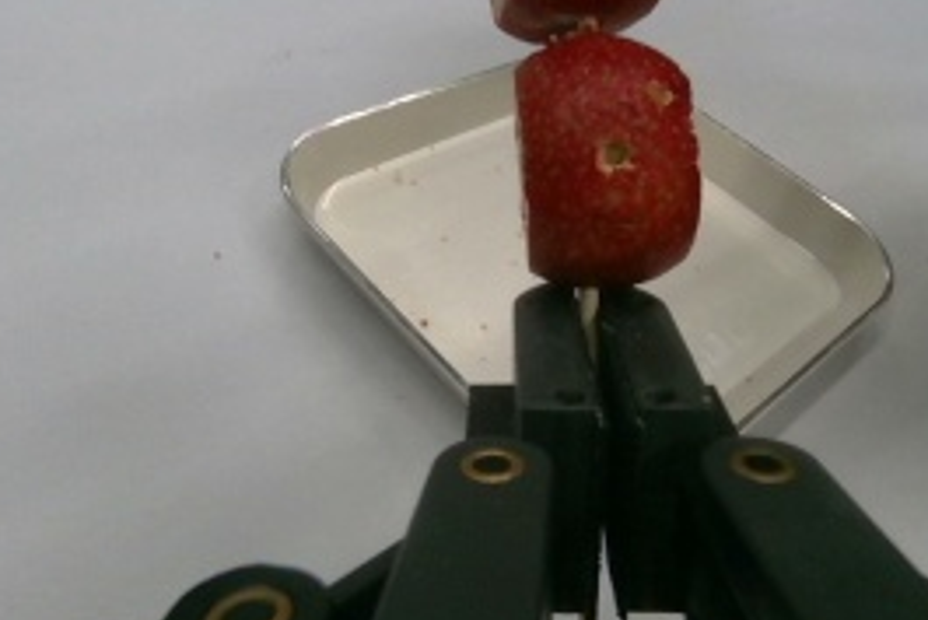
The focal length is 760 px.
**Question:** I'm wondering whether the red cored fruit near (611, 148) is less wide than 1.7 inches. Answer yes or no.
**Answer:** Yes

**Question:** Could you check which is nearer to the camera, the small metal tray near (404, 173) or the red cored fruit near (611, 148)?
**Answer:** The red cored fruit

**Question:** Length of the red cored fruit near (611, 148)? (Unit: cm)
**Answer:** 3.1 centimeters

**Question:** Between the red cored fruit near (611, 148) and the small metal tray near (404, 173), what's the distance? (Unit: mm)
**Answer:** 174 millimeters

